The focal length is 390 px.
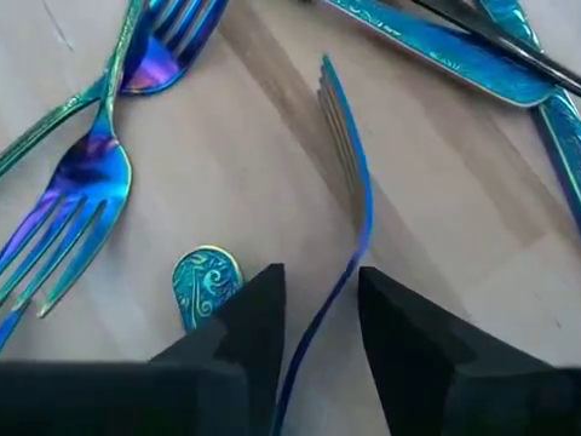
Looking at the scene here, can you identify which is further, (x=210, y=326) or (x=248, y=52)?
(x=248, y=52)

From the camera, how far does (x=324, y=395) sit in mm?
103

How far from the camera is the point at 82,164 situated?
0.113 metres

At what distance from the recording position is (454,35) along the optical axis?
4.80 inches

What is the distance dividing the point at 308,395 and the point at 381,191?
60 mm

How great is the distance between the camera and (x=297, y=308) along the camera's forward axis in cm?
10.8

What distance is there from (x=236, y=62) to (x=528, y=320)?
11.5 cm

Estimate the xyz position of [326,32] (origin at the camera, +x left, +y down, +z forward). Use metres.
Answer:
(-0.012, -0.060, 0.128)

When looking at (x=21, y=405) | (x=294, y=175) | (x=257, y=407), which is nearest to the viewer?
(x=21, y=405)

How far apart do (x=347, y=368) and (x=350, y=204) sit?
0.045 m

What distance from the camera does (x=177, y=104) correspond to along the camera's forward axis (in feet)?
0.397

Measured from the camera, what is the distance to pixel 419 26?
12.3 centimetres

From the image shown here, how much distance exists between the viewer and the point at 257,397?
0.061m

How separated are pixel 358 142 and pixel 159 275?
0.227ft

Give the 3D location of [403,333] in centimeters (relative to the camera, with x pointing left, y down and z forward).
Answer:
(-2.1, 2.2, 7.4)

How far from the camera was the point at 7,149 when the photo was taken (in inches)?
4.47

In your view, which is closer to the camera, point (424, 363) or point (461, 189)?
point (424, 363)
